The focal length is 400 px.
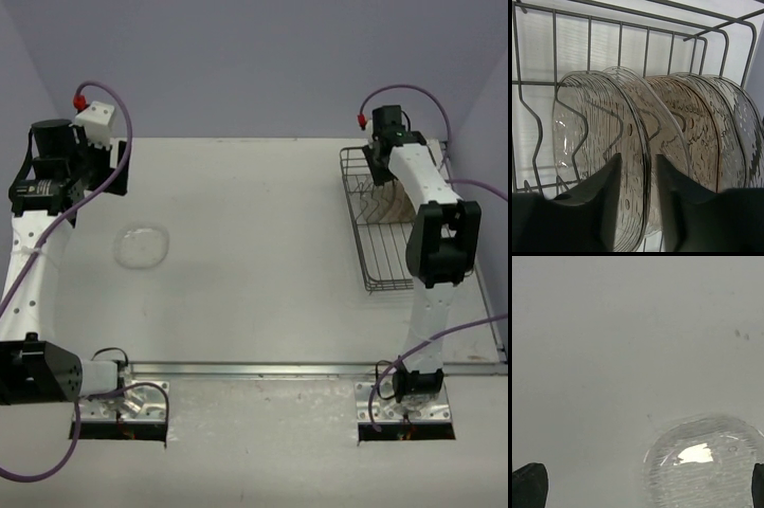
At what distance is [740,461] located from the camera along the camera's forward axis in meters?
0.415

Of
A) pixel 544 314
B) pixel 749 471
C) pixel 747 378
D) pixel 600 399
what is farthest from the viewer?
pixel 544 314

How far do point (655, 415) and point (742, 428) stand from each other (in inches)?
3.84

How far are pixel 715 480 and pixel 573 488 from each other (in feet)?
0.535

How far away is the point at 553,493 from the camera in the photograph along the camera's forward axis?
0.457 m

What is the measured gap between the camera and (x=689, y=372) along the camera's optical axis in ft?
1.492

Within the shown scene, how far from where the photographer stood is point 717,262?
48.1 cm

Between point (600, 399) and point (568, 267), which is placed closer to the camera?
point (600, 399)

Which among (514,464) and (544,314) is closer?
(514,464)

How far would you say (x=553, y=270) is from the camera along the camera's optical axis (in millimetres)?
533

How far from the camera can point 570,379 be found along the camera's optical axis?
488mm

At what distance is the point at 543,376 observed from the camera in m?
0.498

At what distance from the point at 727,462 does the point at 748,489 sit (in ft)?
0.118

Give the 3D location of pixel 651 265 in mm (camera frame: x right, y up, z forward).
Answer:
(18, 140, 501)

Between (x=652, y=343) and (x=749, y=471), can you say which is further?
(x=652, y=343)

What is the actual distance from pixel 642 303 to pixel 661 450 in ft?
0.587

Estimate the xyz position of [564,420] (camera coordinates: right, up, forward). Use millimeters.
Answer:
(-87, -46, 477)

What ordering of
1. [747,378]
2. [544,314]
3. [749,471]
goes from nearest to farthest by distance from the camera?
[749,471] < [747,378] < [544,314]

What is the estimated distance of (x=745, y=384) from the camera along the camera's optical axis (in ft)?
1.430

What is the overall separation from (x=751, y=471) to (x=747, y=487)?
0.66 inches

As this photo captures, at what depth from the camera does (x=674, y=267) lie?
493 millimetres

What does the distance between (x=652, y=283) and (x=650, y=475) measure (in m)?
0.228

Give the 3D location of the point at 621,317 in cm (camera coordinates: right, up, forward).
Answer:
(-1.9, 7.6, 49.3)
